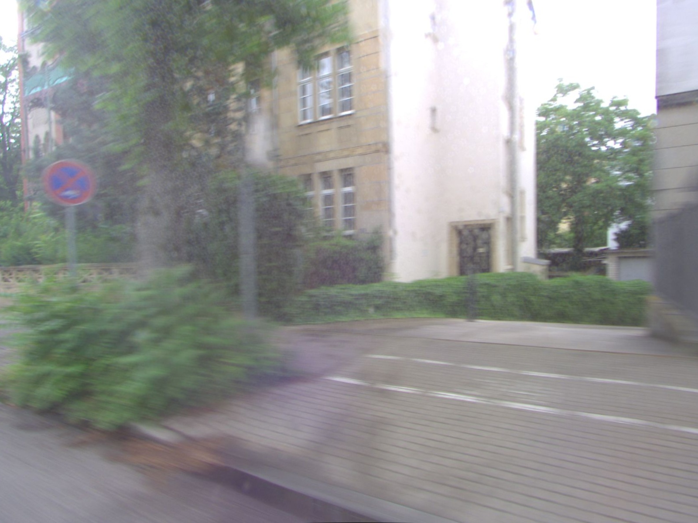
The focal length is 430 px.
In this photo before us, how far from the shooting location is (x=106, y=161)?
9.32 meters

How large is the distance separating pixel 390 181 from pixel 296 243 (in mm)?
6456

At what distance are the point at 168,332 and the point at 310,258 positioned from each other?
340 inches

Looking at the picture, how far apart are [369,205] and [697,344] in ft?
33.6

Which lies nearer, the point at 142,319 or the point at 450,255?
the point at 142,319

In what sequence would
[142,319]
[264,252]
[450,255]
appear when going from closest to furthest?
[142,319]
[264,252]
[450,255]

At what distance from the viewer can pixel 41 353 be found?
16.5 ft

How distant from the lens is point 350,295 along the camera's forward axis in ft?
33.1

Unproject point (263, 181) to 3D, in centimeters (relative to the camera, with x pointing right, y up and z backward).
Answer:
(-166, 149, -841)

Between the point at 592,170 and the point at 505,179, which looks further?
the point at 592,170

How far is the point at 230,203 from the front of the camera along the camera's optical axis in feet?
28.6

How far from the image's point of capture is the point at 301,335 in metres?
8.00

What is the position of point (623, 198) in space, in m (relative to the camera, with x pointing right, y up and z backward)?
(16.67, 3.71, -25.69)

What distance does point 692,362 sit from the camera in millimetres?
5318

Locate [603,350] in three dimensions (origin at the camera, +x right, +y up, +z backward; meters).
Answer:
(3.65, -1.23, -6.04)

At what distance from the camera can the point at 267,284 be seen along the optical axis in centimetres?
875

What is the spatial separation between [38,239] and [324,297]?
36.8ft

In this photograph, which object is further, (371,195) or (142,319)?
(371,195)

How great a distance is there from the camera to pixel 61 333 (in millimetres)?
5084

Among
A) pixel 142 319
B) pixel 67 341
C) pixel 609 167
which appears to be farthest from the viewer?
pixel 609 167

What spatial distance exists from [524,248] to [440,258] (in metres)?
4.71

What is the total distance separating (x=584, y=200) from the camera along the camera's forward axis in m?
24.8

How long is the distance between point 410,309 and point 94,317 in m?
7.42
